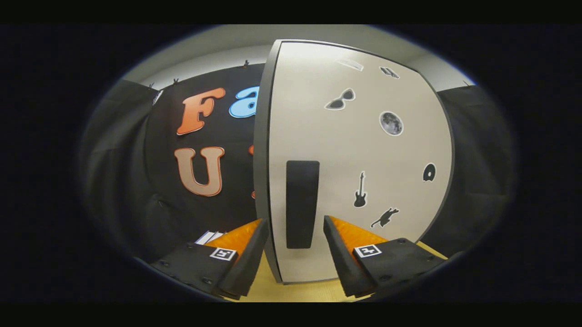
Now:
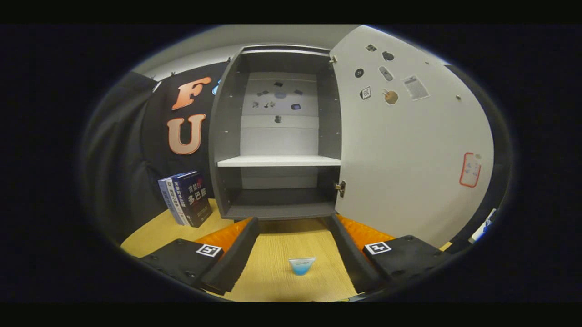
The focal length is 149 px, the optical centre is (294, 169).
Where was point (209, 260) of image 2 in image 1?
on the gripper
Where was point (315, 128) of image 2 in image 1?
hidden
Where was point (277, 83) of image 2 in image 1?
hidden
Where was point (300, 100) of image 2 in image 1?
hidden
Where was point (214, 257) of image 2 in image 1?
on the gripper
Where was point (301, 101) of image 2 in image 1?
hidden
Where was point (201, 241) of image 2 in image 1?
on the gripper
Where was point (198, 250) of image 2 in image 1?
on the gripper
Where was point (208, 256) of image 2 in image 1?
on the gripper
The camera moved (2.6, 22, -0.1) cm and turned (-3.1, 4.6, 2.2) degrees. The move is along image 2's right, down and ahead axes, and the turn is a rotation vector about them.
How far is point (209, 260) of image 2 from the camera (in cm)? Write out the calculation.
In image 1: it moves with the camera, so can't triangulate
Estimated depth ≈ 5.9 cm
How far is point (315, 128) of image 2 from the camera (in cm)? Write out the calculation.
In image 1: hidden, so can't triangulate
Estimated depth ≈ 69.0 cm
